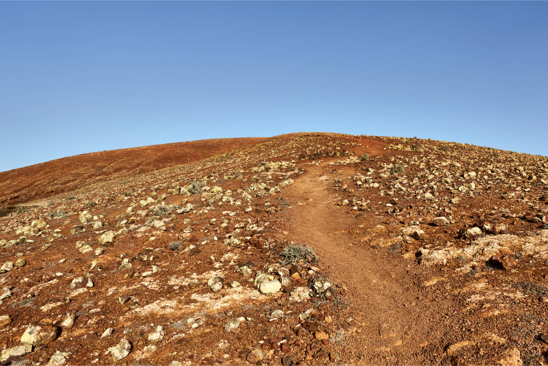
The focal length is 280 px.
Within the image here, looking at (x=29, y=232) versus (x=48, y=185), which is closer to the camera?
(x=29, y=232)

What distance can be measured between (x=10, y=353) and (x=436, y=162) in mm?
17608

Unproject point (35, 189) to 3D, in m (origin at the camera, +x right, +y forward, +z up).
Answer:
(-27.72, 32.72, -0.80)

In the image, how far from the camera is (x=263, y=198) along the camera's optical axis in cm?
1216

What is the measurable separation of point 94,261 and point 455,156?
1921 centimetres

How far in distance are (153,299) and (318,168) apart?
12950mm

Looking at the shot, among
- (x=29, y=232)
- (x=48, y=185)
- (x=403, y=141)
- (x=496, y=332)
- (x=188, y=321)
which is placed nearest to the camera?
(x=496, y=332)

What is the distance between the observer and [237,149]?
35000 millimetres

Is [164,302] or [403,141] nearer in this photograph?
[164,302]

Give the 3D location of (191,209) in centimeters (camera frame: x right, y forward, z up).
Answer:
(-329, 1123, -105)

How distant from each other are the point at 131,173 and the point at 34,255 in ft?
97.1

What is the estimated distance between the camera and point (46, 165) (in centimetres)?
4653

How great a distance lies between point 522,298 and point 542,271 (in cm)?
98

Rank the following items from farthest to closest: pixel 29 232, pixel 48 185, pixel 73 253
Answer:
pixel 48 185
pixel 29 232
pixel 73 253

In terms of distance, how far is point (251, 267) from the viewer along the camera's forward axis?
644 centimetres

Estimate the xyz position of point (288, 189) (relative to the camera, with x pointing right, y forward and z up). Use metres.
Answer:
(0.68, 13.54, -0.32)

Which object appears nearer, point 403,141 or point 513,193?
point 513,193

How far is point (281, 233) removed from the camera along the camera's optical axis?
325 inches

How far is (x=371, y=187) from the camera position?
12.3 metres

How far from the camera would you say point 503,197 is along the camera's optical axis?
887 centimetres

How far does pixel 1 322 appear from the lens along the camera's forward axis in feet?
15.9

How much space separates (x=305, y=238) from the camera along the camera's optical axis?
8086 mm

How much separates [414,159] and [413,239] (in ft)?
34.6
